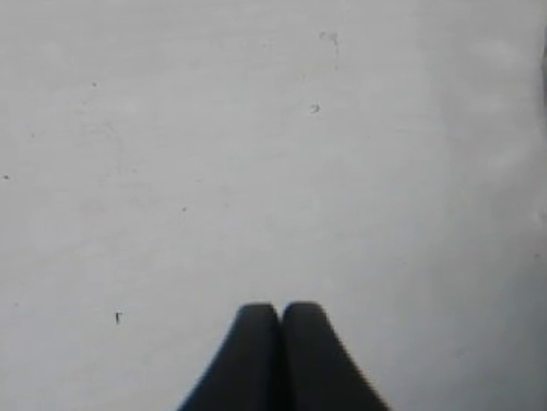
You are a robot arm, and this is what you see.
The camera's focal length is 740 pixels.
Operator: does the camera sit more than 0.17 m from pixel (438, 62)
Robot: Yep.
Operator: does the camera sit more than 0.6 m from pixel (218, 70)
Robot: Nope.
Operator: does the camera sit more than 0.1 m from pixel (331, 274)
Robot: Yep.
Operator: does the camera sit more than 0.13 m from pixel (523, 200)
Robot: Yep.
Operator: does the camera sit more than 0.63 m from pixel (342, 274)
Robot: Nope.
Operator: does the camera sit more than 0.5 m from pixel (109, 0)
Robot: Nope.
